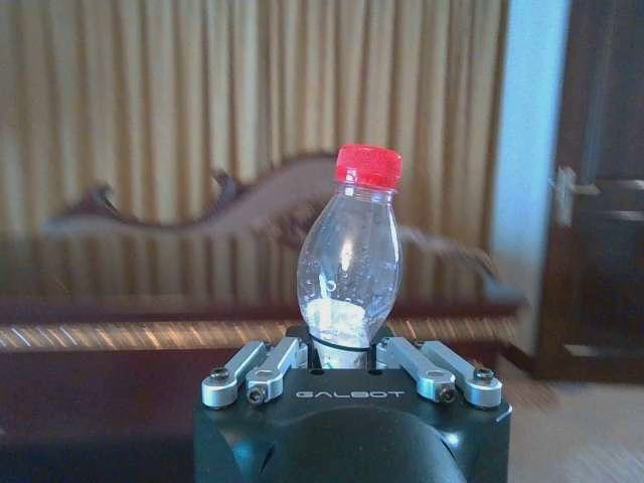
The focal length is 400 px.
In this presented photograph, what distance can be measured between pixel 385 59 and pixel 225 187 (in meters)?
1.362

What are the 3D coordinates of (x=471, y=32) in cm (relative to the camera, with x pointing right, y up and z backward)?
(99.3, 137.4, -253.3)

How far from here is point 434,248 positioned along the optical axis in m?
1.259

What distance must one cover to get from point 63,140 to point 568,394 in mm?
2996

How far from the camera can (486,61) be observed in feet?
8.393

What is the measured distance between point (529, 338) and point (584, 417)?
41.2cm

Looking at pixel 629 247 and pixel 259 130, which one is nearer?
pixel 629 247

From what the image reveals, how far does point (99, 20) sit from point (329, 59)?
1.350 metres

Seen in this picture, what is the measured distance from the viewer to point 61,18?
2.216 meters

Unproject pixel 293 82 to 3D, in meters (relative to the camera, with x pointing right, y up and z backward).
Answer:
(-0.154, 1.011, -2.444)

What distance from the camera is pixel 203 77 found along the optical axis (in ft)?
7.703

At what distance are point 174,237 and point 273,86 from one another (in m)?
1.148

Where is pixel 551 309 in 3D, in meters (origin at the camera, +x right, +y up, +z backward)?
(1.088, -0.303, -1.822)

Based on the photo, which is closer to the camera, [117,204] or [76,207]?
[76,207]

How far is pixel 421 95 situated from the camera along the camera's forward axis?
8.369 ft

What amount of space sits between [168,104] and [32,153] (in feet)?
2.793

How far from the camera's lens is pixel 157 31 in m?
2.281

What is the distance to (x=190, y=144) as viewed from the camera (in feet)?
7.887

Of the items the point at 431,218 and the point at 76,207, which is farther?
the point at 431,218

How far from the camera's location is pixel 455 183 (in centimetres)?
269.5

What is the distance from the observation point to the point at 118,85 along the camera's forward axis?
230.1cm
